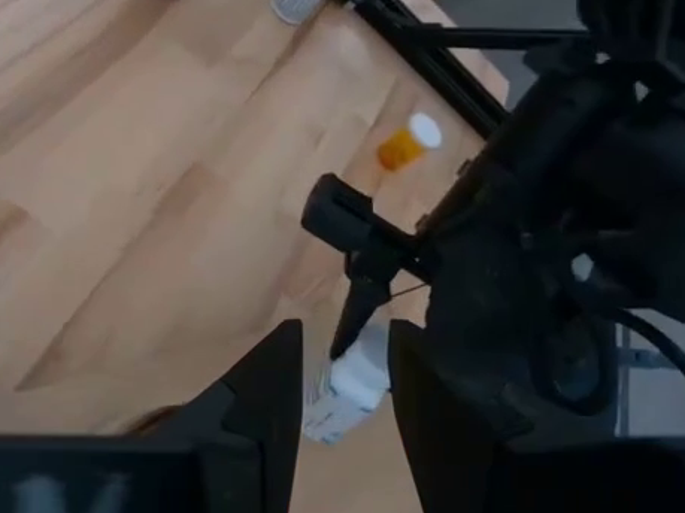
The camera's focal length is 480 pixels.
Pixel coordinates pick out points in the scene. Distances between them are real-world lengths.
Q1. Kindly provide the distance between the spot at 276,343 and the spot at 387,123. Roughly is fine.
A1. About 0.59m.

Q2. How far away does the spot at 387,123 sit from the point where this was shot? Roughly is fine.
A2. About 0.64m.

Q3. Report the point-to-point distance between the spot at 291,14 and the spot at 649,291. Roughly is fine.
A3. About 0.52m.

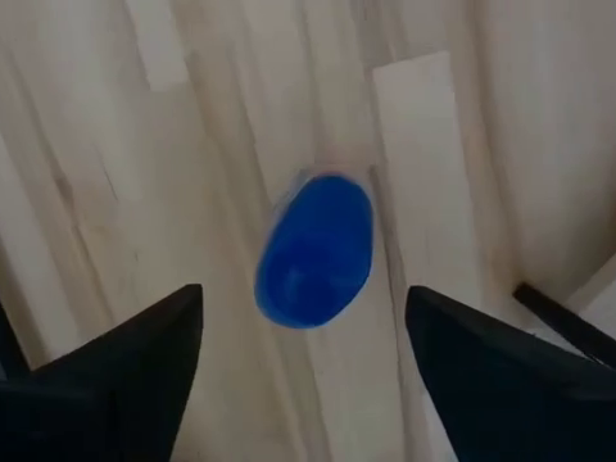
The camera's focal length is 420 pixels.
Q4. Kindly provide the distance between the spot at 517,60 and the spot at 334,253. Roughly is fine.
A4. About 0.16m.

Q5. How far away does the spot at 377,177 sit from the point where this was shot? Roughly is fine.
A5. About 0.24m.

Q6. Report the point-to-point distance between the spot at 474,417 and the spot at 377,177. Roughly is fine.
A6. About 0.17m.

